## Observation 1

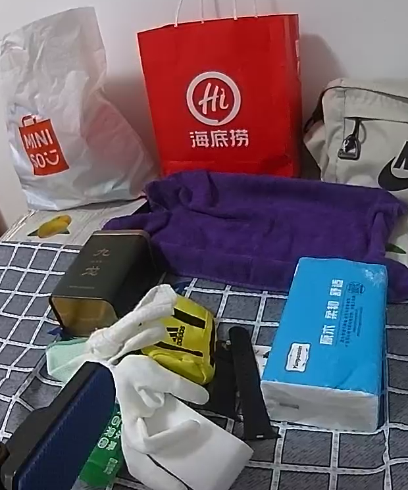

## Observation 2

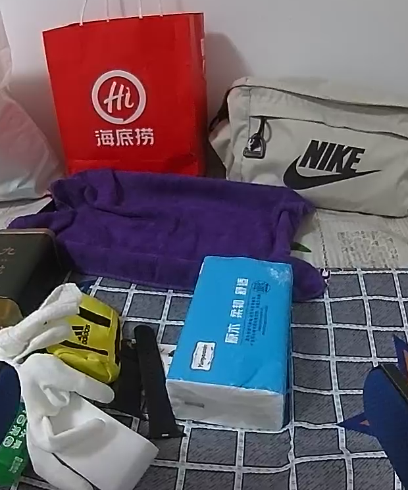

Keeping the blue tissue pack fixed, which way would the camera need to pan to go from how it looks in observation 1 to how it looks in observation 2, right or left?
right
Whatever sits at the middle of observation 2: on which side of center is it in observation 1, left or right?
right
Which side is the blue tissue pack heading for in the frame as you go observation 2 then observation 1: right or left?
right
